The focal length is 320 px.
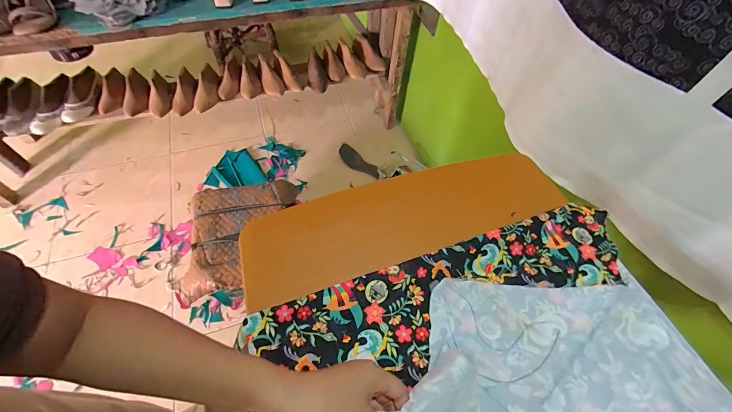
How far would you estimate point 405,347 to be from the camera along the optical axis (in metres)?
0.368

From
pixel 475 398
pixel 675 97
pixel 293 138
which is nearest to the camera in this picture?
pixel 475 398

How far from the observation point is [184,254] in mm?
1152

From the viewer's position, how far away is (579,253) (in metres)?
0.438

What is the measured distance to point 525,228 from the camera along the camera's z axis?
1.455ft

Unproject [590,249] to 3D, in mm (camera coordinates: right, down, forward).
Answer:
(306, 60, 442)

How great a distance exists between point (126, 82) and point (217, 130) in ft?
1.121

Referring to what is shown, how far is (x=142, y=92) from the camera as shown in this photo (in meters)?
1.220

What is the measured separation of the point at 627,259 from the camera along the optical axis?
23.29 inches

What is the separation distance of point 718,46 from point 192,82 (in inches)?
62.65

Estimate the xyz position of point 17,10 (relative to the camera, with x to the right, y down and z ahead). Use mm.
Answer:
(-861, -484, 802)

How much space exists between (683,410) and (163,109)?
4.856ft

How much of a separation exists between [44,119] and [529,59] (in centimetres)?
149.1

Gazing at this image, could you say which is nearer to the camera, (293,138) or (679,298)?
(679,298)

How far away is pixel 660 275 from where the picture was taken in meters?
0.564

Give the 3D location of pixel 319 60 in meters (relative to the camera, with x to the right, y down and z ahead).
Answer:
(-0.193, -0.607, 1.357)

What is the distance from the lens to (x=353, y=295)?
38.3cm

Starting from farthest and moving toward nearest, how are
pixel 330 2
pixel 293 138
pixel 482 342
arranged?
pixel 293 138, pixel 330 2, pixel 482 342

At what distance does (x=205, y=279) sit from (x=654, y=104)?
966mm

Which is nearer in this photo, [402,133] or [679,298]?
[679,298]

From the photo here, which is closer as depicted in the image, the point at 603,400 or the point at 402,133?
the point at 603,400

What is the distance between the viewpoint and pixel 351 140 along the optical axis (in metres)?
1.387

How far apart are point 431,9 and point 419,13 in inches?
1.57
